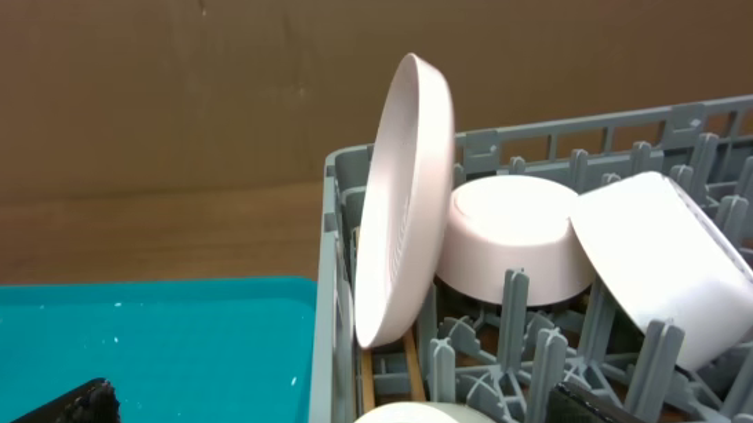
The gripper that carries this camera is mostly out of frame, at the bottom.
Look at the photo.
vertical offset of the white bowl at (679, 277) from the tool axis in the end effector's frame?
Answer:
Down 3.4 centimeters
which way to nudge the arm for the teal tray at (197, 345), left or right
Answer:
Left
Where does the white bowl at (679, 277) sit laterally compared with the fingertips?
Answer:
Right 16.8 centimeters
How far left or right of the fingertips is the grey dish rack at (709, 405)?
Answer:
Right 21.3 centimeters
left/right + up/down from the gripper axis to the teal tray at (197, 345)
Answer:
Left 11.1 centimeters and down 16.1 centimeters
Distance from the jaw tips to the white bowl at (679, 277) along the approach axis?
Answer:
11.7 centimeters
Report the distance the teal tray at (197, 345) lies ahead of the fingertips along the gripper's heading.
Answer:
22.8 centimeters
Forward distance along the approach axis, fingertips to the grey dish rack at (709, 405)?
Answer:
11.8 centimeters
